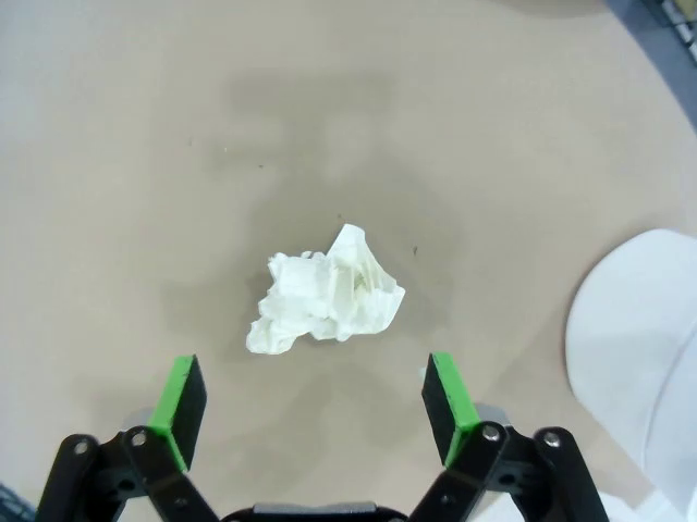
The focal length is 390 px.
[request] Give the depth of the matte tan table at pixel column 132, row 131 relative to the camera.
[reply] 16.9 cm
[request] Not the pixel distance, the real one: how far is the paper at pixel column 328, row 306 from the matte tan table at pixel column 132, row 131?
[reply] 13.1 cm
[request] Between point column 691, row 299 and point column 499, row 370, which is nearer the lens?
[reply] Point column 691, row 299
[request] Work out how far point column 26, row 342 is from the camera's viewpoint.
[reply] 19.4 cm
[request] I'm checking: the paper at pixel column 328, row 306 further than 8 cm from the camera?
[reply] Yes
